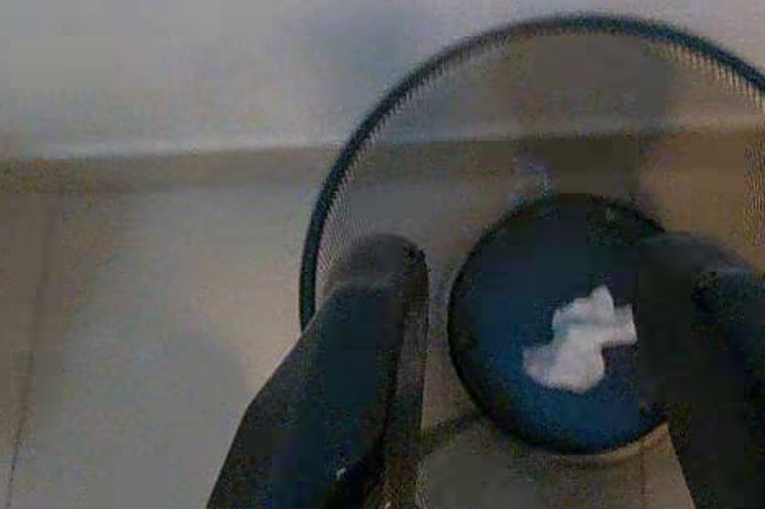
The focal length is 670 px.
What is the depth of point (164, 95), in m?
0.430
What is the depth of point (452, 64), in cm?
34.9
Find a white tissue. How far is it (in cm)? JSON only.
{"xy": [588, 324], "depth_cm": 54.6}
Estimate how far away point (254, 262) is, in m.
0.603
